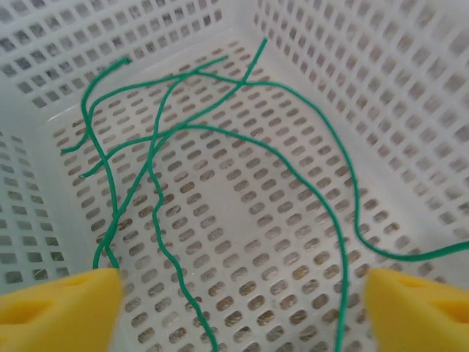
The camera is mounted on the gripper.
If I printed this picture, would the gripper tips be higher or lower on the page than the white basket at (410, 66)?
Lower.

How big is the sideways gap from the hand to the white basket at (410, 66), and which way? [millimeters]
86 millimetres right.

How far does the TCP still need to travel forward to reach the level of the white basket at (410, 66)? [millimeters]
88 millimetres.

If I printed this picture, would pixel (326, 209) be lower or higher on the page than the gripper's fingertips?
Higher.

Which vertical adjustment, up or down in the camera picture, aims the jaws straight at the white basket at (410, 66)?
Up.

